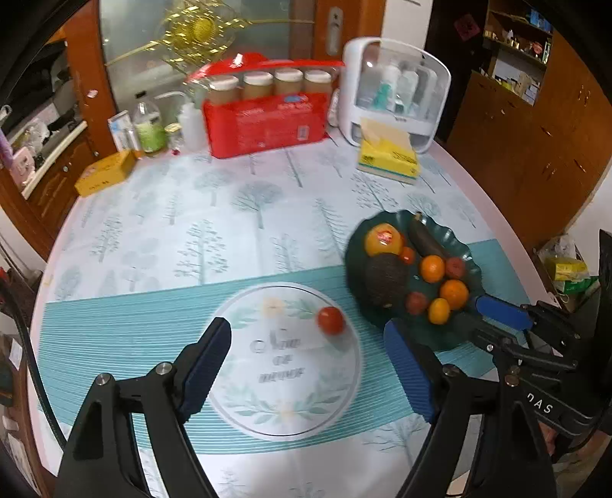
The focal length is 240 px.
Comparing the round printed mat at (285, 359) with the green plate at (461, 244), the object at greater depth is the green plate.
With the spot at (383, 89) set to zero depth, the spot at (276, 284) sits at -14.4 cm.
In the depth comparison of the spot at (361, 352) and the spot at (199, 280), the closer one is the spot at (361, 352).
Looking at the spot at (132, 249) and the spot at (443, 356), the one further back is the spot at (132, 249).
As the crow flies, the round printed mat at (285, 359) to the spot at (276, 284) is 10.5 cm.
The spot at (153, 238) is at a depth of 35.5 cm.
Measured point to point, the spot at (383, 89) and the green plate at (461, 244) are 43.7 cm apart.
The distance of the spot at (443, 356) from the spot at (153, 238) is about 50.2 cm.
